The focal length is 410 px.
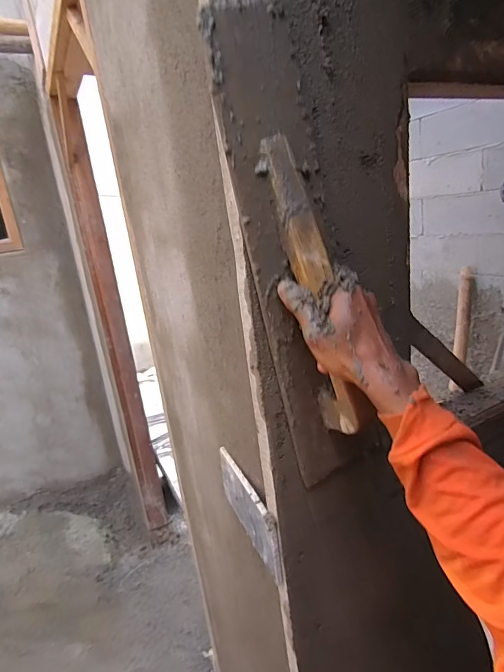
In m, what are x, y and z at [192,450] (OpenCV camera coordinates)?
(-0.126, 0.244, 0.862)

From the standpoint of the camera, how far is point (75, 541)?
1.975 meters

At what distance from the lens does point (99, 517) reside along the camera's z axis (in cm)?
224.9

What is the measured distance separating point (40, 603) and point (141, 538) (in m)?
0.499

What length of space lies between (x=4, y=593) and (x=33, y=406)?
84.4 centimetres

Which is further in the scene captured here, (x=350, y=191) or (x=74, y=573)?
(x=74, y=573)

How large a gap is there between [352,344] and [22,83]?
2.126m

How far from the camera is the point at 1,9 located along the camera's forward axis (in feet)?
5.784

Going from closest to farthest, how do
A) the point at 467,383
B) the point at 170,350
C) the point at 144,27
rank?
the point at 144,27 → the point at 467,383 → the point at 170,350

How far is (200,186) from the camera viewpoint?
0.485m

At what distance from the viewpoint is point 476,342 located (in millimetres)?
2066

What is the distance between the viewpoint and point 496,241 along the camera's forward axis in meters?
1.794

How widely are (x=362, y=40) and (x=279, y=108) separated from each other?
12.6 centimetres

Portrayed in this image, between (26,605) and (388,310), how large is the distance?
2.036m

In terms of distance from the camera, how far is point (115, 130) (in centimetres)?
75.9

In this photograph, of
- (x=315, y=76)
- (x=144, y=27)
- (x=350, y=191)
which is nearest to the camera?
(x=315, y=76)

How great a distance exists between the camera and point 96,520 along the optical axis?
2208 mm

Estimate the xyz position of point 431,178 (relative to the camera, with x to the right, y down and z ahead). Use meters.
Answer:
(0.923, -0.810, 2.086)

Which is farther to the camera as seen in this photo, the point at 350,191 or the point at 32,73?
the point at 32,73

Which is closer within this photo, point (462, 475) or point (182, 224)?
point (462, 475)

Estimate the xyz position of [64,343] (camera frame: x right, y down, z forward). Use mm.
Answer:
(-997, 39, 2155)

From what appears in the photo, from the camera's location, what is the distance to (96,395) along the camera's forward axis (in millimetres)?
2273

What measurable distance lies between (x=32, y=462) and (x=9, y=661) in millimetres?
874
